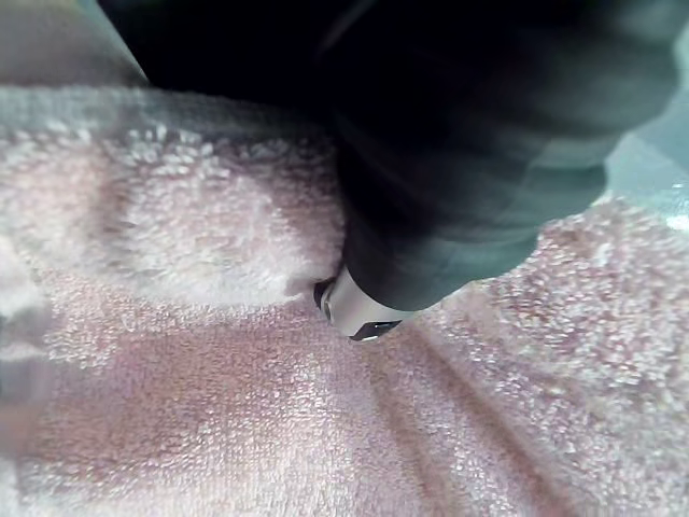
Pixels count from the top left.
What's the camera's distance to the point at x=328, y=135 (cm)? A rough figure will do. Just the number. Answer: 9
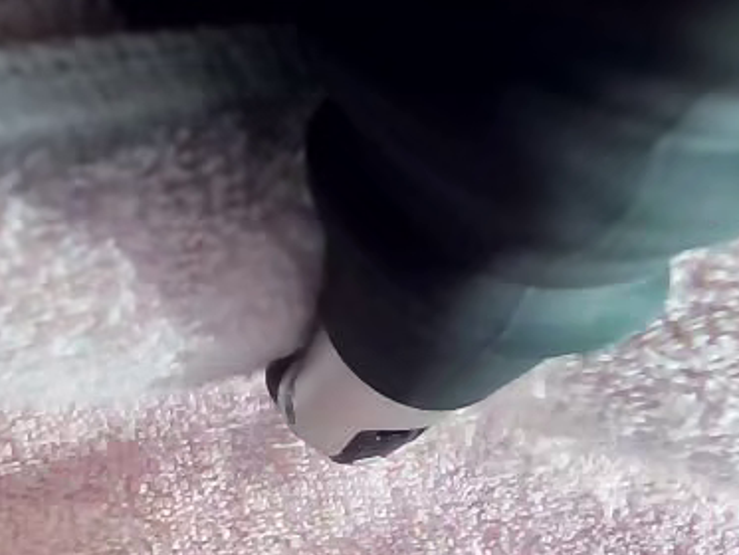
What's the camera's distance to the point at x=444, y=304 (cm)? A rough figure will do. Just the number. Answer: 7
